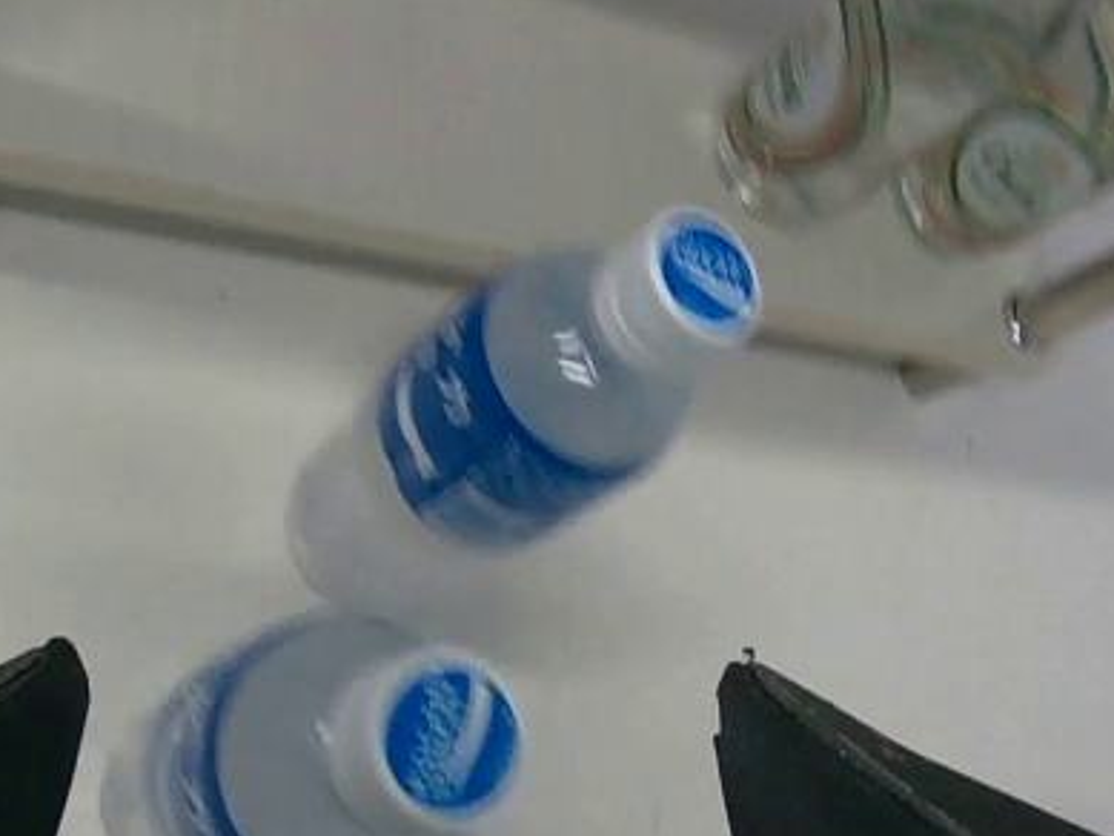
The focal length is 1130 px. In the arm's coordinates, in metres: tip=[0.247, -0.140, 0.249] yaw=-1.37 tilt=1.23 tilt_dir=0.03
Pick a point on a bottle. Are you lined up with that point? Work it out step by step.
Bottle: at (319, 771)
Going straight down, the gripper lands at: (238, 751)
Offset right in the image ≈ 0.011 m
Offset up in the image ≈ -0.004 m
Image right, in the arm's axes = (cos(yaw), sin(yaw)) = (cos(-1.37), sin(-1.37)) = (0.199, -0.980)
Image up, in the arm's axes = (-sin(yaw), cos(yaw)) = (0.980, 0.199)
Move = offset right × image right + offset up × image up = 0.011 × (0.199, -0.980) + (-0.004) × (0.980, 0.199) = (-0.002, -0.012) m
Target = tip + move = (0.247, -0.140) + (-0.002, -0.012) = (0.245, -0.152) m
Distance to move = √((-0.002)² + (-0.012)²) = 0.012 m
Lined up (within 0.02 m)? 0.012 < 0.02, so yes
